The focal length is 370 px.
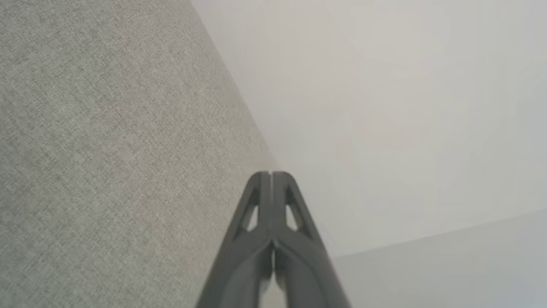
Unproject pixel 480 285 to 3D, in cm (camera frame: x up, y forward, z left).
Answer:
(-32.2, 92.2, -51.1)

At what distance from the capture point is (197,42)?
15.06 inches

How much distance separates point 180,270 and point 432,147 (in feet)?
2.00

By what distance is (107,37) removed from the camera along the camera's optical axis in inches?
9.54

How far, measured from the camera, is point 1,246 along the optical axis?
0.505 feet

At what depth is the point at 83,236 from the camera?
18.9 centimetres

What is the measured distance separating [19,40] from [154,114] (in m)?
0.10

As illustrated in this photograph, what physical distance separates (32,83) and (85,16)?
70mm

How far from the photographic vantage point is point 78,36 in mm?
217

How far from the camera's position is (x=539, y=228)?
2.614ft

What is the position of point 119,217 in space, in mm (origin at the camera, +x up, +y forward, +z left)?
(-35, 211, 86)

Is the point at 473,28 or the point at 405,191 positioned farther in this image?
the point at 405,191

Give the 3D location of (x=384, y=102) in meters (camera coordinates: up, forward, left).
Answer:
(0.097, 0.677, -0.208)

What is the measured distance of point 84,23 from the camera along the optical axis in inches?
8.90

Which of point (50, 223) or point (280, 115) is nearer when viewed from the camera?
point (50, 223)

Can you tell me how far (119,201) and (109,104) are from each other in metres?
0.06

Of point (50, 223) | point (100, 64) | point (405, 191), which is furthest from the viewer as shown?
point (405, 191)

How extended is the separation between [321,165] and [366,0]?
33.8cm

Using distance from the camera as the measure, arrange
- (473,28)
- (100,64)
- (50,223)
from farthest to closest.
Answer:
(473,28) > (100,64) > (50,223)

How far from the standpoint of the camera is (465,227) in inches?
32.49

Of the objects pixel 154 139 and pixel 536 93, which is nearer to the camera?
pixel 154 139

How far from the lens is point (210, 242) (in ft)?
0.93

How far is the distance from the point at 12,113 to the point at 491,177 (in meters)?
0.81
